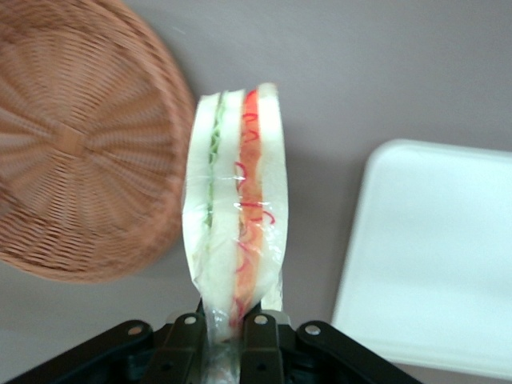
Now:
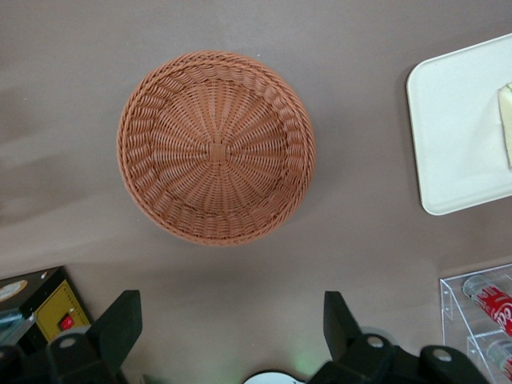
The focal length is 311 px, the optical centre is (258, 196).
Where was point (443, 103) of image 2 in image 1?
[409, 210]
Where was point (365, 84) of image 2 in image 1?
[313, 136]
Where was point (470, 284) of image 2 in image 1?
out of view
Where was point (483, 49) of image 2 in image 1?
[488, 161]
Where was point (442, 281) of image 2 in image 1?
out of view
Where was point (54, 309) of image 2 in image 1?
out of view
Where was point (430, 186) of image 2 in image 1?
[350, 310]
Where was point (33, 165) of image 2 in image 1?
out of view
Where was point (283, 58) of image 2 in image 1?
[211, 49]
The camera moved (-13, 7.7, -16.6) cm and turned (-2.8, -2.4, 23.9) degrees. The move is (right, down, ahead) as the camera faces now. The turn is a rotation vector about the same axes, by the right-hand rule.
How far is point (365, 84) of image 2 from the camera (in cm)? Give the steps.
Same point in image 1: (313, 136)
Lens distortion: small
With the camera's turn undone = (313, 136) rotated by (2.8, 2.4, -23.9) degrees = (294, 100)
Parallax in x = 294 − 365 = -71 px
Pixels from centre = 294 − 258 = 36 px
Depth = (focal length × move right − pixels from centre × move ahead) / parallax = (311 × (-13) − 36 × (-16.6)) / (-71) = (-4043 − (-597.6)) / (-71) = -3445.4 / (-71) = 48.5 cm
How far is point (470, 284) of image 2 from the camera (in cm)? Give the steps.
Same point in image 1: out of view, so can't triangulate
Depth by eye ≈ 59.5 cm
